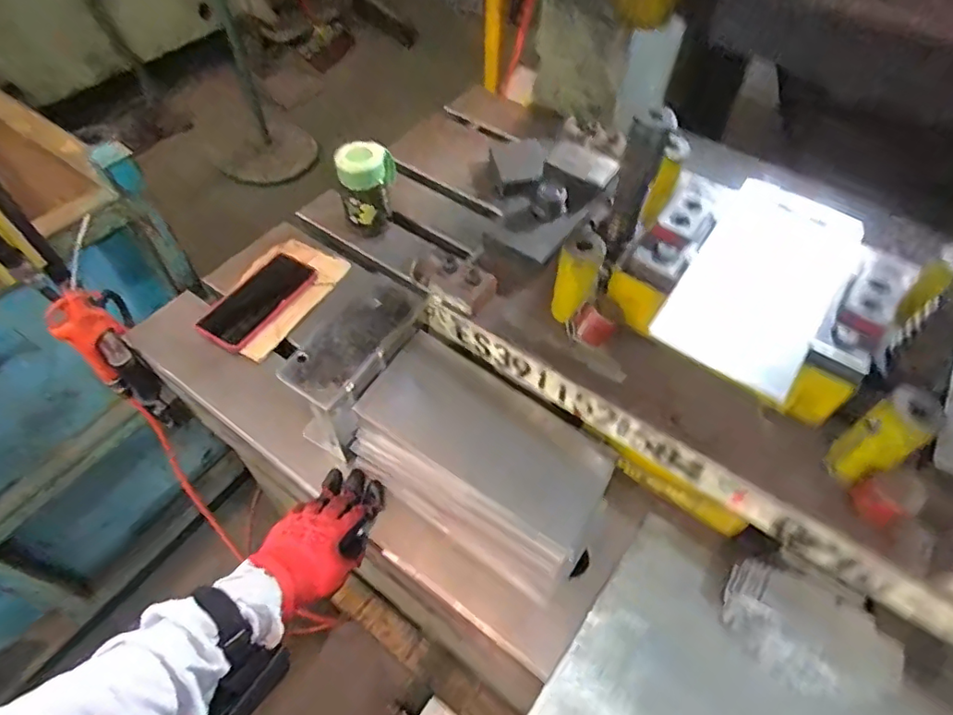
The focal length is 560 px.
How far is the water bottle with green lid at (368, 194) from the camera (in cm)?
80.6
